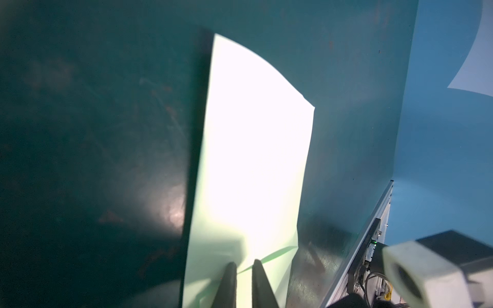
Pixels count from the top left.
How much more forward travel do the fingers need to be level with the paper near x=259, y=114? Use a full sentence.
Measured along the approach axis, the fingertips are short of the paper near x=259, y=114 by 3.0 cm.

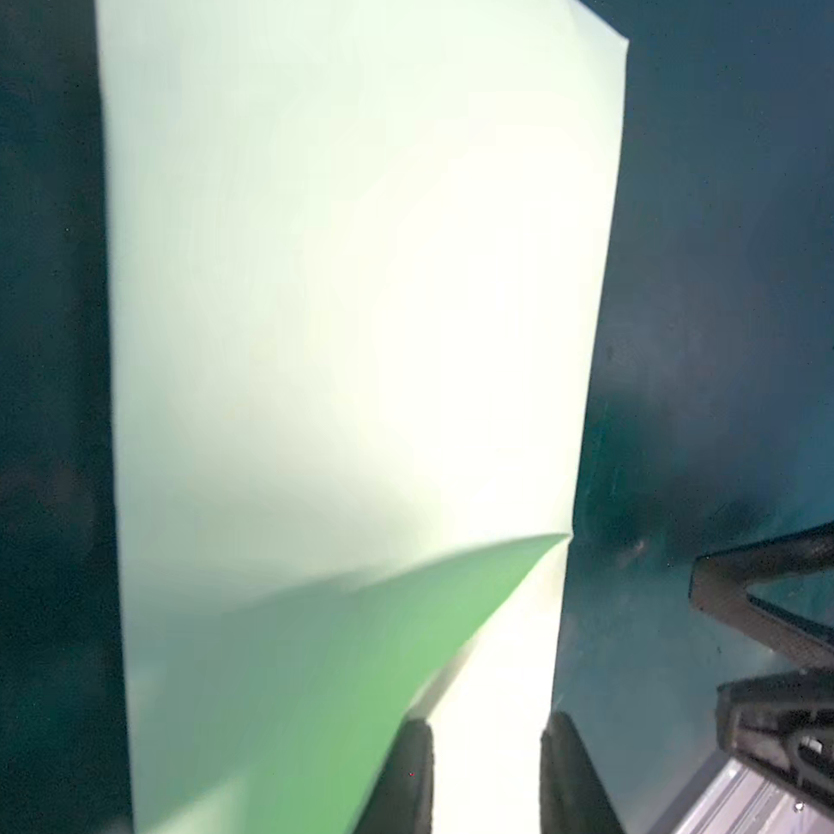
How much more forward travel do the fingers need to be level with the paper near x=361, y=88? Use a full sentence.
Measured along the approach axis, the fingertips are short of the paper near x=361, y=88 by 3.9 cm.

